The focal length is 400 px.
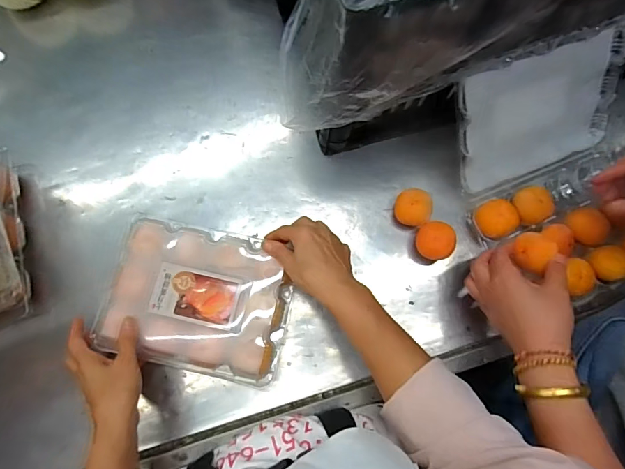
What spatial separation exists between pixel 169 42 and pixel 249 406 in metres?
0.537

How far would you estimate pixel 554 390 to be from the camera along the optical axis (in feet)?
1.205

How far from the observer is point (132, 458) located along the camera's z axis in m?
0.381

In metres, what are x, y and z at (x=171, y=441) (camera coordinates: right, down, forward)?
(-0.168, 0.246, 0.468)

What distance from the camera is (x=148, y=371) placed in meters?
0.487

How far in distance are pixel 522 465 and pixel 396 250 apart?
29.9cm

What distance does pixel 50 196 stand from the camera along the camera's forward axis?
1.805ft

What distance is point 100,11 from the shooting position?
2.020 feet

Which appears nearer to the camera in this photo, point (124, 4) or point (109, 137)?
point (109, 137)

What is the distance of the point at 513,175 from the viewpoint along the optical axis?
52.8 centimetres

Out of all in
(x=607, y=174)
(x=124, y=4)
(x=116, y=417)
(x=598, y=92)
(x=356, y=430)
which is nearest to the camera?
(x=356, y=430)

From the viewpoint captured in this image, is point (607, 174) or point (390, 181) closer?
point (607, 174)

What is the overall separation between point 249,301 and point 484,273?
0.896 feet

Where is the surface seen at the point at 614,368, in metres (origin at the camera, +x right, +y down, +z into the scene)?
(0.293, 0.131, 0.390)

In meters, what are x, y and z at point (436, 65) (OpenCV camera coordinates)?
(0.116, -0.159, 0.373)

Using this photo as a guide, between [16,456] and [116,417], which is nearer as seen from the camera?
[116,417]

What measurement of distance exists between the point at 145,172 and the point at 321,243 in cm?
28.7

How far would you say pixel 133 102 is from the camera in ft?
1.848

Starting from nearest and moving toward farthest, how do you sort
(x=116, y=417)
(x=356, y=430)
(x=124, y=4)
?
(x=356, y=430) < (x=116, y=417) < (x=124, y=4)

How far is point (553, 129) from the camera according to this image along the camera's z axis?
1.681 ft

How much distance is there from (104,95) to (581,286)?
2.241ft

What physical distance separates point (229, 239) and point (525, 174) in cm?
39.8

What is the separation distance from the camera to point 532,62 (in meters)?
0.455
